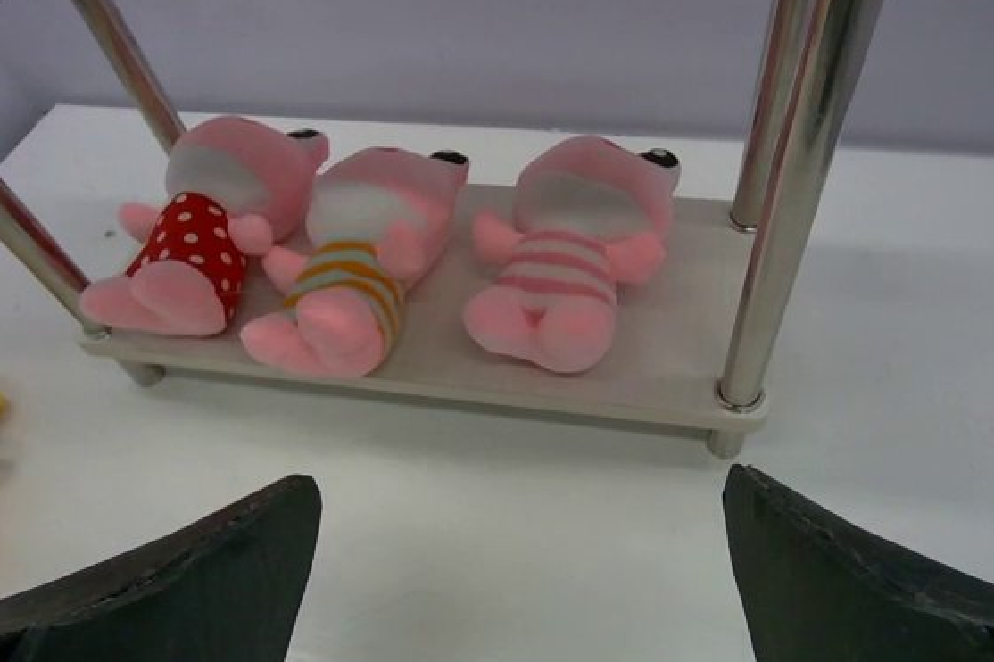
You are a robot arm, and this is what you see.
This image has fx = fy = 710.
the red dotted shirt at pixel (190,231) horizontal side vs hand:
left
gripper lateral delta to the pink-striped pink toy at pixel (589,225):
right 1.4 in
fingertips to the pink-striped pink toy at pixel (589,225) along approach axis:
11.1 in
